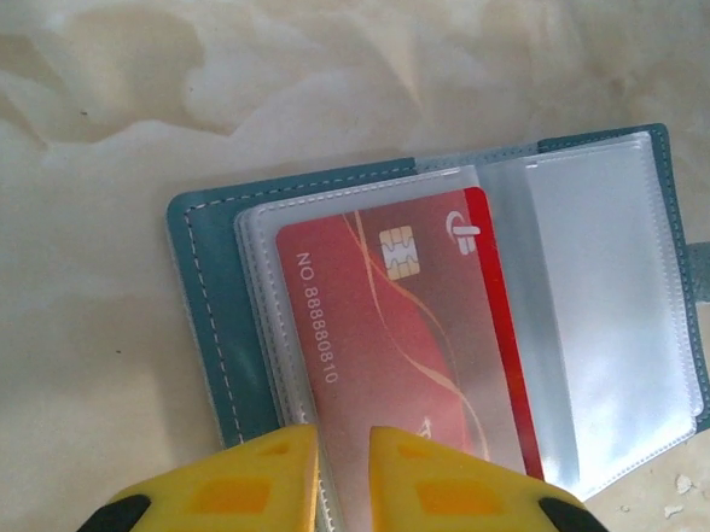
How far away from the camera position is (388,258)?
0.339ft

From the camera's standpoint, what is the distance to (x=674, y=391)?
150 millimetres

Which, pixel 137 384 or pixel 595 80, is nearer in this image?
pixel 137 384

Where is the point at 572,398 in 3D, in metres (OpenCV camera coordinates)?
(0.059, 0.036, 0.129)

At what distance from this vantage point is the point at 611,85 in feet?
0.526

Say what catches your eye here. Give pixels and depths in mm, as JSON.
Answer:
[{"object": "card-side sleeves", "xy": [285, 328], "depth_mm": 94}]

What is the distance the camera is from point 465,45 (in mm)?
132

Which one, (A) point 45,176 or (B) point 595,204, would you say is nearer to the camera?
(A) point 45,176

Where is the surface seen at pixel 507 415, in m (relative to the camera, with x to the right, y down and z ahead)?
(0.037, 0.037, 0.116)

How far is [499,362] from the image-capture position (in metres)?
0.115

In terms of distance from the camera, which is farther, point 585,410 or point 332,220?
point 585,410

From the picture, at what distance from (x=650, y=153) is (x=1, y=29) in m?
0.170

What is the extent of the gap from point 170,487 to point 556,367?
0.100 metres

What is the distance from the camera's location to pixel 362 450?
9.9cm

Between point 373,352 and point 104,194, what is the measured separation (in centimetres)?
6.2

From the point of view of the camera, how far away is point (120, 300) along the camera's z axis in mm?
89

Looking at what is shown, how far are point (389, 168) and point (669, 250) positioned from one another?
0.334 feet

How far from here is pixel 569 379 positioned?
5.07 inches
